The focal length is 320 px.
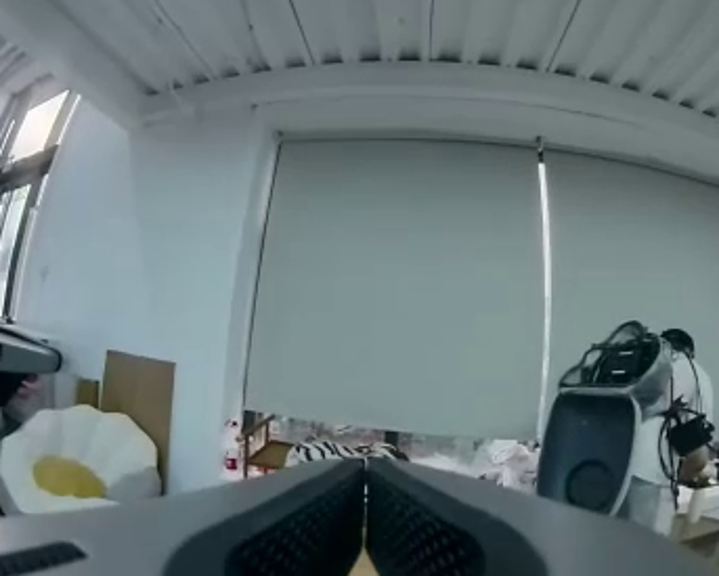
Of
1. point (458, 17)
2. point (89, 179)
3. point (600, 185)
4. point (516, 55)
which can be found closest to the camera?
point (458, 17)

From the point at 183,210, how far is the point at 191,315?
26.67 inches

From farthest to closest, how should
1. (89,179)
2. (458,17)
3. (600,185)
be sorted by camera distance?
(89,179) > (600,185) > (458,17)

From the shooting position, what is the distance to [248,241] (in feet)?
5.953

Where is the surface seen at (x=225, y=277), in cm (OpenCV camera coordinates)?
(-76.1, -6.3, 171.9)

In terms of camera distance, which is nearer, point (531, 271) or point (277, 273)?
point (531, 271)

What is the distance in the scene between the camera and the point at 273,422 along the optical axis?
172.6cm

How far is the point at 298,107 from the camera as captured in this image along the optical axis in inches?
72.65

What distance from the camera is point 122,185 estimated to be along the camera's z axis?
1.991 meters

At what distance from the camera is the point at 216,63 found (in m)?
1.752

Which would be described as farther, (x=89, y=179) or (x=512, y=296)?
(x=89, y=179)

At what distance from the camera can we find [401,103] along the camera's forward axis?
68.42 inches

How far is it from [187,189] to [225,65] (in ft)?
2.830

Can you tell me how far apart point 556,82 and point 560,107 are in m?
0.160

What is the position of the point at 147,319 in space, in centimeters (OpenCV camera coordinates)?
(-132.5, 18.5, 176.6)

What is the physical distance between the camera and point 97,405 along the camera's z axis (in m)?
1.714

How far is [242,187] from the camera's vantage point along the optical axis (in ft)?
5.910

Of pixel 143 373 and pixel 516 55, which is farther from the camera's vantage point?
pixel 143 373

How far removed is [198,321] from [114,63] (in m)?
1.877

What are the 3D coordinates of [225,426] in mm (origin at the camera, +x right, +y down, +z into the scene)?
(-766, 778, 1623)

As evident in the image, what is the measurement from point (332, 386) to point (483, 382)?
832 millimetres

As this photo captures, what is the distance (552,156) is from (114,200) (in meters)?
3.034

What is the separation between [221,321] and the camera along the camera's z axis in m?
1.681
